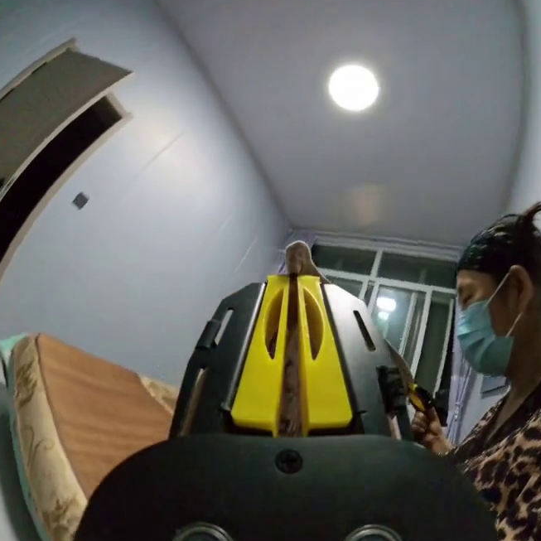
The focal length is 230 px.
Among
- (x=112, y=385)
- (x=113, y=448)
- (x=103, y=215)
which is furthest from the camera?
(x=103, y=215)

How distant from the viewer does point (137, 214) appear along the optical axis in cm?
209.5

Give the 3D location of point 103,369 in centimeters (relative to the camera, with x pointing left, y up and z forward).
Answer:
(131.2, -74.5, 145.3)

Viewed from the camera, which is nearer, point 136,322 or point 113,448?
point 113,448

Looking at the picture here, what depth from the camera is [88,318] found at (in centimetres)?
180.3

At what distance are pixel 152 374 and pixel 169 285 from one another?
3.428ft

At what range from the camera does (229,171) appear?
292.5 centimetres

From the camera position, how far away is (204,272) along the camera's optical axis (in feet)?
9.379

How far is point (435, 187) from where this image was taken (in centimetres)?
231.4

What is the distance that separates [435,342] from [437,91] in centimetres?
294.2

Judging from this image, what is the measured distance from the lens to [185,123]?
226.9cm

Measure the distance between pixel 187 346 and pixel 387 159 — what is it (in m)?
3.299

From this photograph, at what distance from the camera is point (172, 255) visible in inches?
97.50

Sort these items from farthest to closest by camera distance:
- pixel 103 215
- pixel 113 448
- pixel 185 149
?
1. pixel 185 149
2. pixel 103 215
3. pixel 113 448

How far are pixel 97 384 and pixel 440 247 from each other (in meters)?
4.270

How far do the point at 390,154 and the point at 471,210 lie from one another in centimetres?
130.7

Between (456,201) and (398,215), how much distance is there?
0.865m

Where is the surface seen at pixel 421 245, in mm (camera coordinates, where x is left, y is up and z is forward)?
(-2319, 405, 3136)

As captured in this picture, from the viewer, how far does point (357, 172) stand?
8.952ft

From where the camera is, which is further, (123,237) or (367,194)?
(367,194)

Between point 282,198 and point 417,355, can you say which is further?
point 282,198

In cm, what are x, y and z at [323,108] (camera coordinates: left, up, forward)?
(-55.2, 179.6, 219.7)

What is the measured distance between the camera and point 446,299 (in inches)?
106.27
